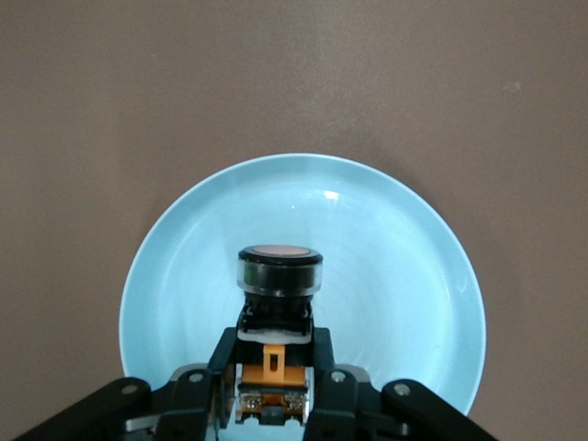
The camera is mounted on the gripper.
[request] Which is further into the scene, the orange switch at pixel (279, 277) or the light blue plate at pixel (400, 277)? Answer in JSON.
[reply] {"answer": "light blue plate"}
[request] Find the depth of the surface at (400, 10). (Unit: inches) Answer in JSON.
[reply] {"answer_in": 7.6}
[request] I want to know how far the surface at (246, 286) is from the camera. (Unit: inches) Answer in JSON.
[reply] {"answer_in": 5.6}
